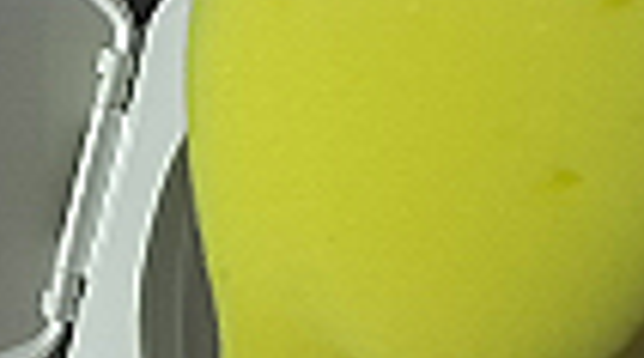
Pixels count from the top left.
1. Estimate how far point (15, 209) lies from point (63, 75) in the physical scene. No need to be exact.
The Euclidean distance from point (63, 75) to point (15, 209) measures 10cm.
2. Estimate depth: point (45, 203). No need to be exact.
The z-distance from the camera to point (45, 203) is 41cm.
3. what depth is point (15, 209) at
No need to be exact.
Point (15, 209) sits 40cm from the camera.
4. How far do you reckon point (39, 148) is from point (63, 306)? No need to be exact.
The segment joining point (39, 148) and point (63, 306) has a length of 12cm.
5. Can you tell how far point (118, 69) is from the camera? No need to be exact.
The z-distance from the camera to point (118, 69) is 40cm.
6. how far away is point (39, 148) from the camera in this shot
No need to be exact.
From where the picture was taken, point (39, 148) is about 40cm away.
7. How far from the camera would you say point (63, 306) is? No need to be exact.
Along the camera's viewing axis, point (63, 306) is 41cm out.
8. Estimate depth: point (45, 288). No need to be exact.
The camera depth at point (45, 288) is 42cm.
